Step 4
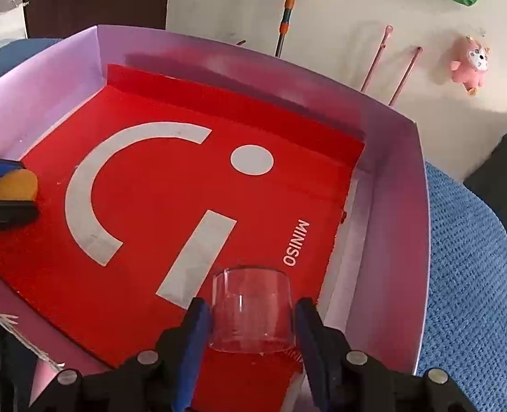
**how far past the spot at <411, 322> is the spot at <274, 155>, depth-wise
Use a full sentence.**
Along the viewing axis, the spot at <274, 155> lies beyond the spot at <411, 322> by 0.127m.

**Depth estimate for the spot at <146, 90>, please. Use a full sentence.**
The distance between the lens and the spot at <146, 90> is 0.236m.

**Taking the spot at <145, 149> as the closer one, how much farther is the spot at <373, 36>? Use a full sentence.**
Taking the spot at <145, 149> as the reference, the spot at <373, 36> is farther away by 0.752m.

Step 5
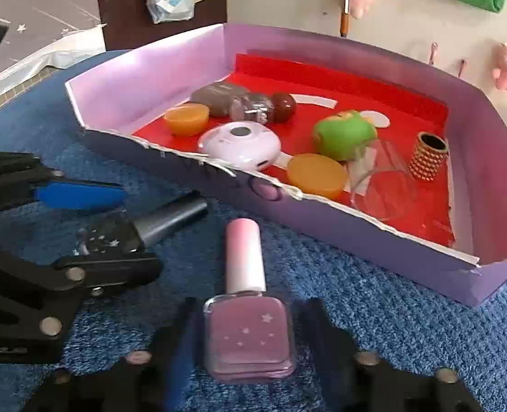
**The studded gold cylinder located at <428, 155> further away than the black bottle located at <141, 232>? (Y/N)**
Y

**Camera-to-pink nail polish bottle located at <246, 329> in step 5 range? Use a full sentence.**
Looking through the camera, the pink nail polish bottle located at <246, 329> in step 5 is about 0.098m away.

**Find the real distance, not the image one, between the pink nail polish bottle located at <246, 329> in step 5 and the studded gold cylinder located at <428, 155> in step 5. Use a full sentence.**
In the real scene, the pink nail polish bottle located at <246, 329> in step 5 and the studded gold cylinder located at <428, 155> in step 5 are separated by 0.170m, point to point.

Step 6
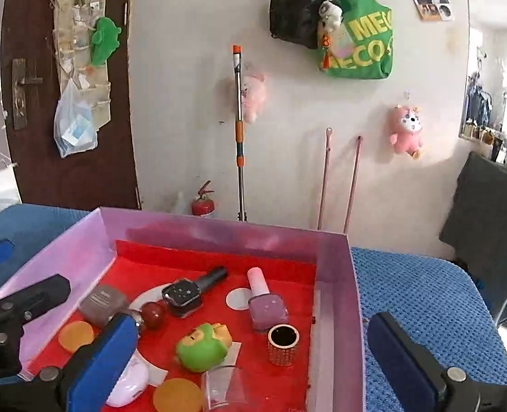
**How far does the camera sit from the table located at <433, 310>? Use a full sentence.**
The table located at <433, 310> sits 0.263m from the camera.

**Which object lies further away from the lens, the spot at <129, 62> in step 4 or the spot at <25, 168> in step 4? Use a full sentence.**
In terms of distance to the camera, between the spot at <129, 62> in step 4 and the spot at <25, 168> in step 4 the larger belongs to the spot at <129, 62> in step 4.

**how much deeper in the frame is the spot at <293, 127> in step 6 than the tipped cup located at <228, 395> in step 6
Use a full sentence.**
Measured from the camera, the spot at <293, 127> in step 6 sits behind the tipped cup located at <228, 395> in step 6 by 1.142m.

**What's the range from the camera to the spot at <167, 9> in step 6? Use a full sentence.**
Measured from the camera, the spot at <167, 9> in step 6 is 1.126m away.

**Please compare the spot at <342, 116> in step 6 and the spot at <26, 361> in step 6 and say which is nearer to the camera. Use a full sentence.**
Comparing how far the spot at <342, 116> in step 6 and the spot at <26, 361> in step 6 are from the camera, the nearer is the spot at <26, 361> in step 6.

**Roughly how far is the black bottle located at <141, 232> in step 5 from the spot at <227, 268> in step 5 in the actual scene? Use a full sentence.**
The 3D distance between the black bottle located at <141, 232> in step 5 and the spot at <227, 268> in step 5 comes to 0.049m.

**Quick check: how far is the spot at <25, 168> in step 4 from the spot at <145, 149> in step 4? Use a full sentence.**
Measured point to point, the spot at <25, 168> in step 4 and the spot at <145, 149> in step 4 are 0.099m apart.

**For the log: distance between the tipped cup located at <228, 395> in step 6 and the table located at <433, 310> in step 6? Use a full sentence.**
The 3D distance between the tipped cup located at <228, 395> in step 6 and the table located at <433, 310> in step 6 comes to 0.256m.

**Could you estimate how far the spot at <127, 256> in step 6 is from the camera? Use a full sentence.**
Measured from the camera, the spot at <127, 256> in step 6 is 0.336m away.

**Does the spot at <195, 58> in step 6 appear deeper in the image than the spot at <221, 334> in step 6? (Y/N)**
Y

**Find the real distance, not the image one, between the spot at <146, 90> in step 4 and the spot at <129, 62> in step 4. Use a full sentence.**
Measured in 3D, the distance from the spot at <146, 90> in step 4 to the spot at <129, 62> in step 4 is 0.041m.

